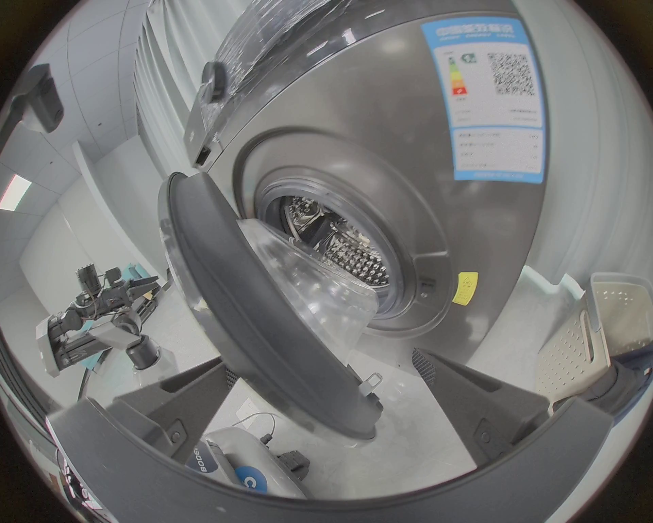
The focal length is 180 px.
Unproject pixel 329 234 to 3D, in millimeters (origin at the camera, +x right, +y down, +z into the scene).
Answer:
(10, -98, 637)

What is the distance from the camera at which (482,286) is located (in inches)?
5.97

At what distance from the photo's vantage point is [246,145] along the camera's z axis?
0.695ft

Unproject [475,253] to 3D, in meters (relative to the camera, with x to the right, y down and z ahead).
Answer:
(0.139, -0.008, 0.136)

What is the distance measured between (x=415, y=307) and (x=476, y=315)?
0.093 m

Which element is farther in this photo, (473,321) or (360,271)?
(360,271)

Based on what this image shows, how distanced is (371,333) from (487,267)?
33.6cm

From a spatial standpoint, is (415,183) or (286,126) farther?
(286,126)

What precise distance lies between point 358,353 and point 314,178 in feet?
2.070

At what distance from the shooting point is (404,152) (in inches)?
4.68

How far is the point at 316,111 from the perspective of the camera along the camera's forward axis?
0.428ft

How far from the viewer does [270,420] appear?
0.517 metres

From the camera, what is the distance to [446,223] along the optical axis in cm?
13.8

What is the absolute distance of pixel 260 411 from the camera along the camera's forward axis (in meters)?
0.557

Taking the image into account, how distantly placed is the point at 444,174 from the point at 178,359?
1590 millimetres

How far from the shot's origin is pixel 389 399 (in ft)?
1.520

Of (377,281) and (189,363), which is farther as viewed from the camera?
(189,363)

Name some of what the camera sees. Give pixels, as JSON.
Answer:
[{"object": "clothes", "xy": [617, 387]}, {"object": "laundry basket", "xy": [569, 354]}]
